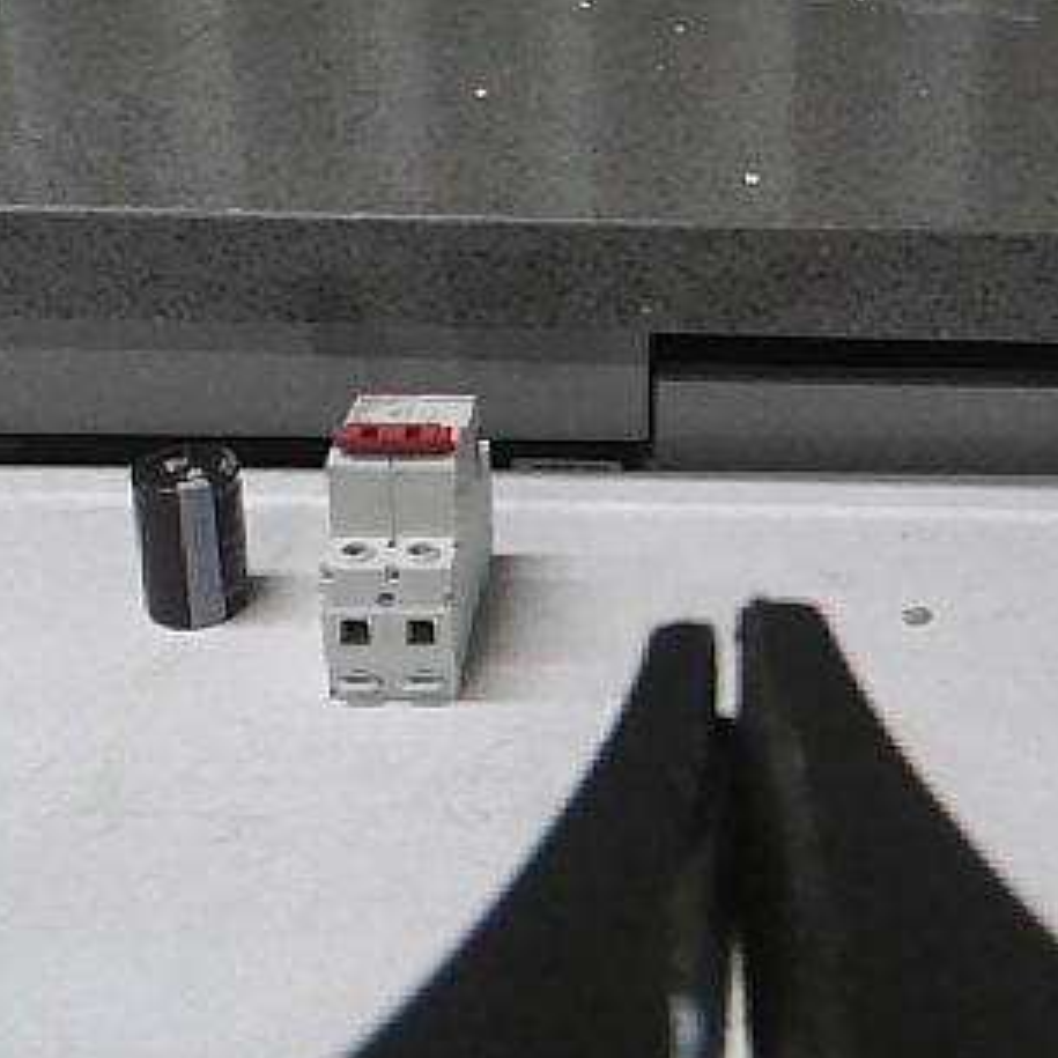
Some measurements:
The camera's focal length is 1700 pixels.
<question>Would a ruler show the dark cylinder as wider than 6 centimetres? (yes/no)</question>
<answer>no</answer>
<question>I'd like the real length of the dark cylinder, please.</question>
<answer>I'd guess 5.1 centimetres.</answer>
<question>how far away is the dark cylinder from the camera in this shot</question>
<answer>It's about 47.5 centimetres away.</answer>
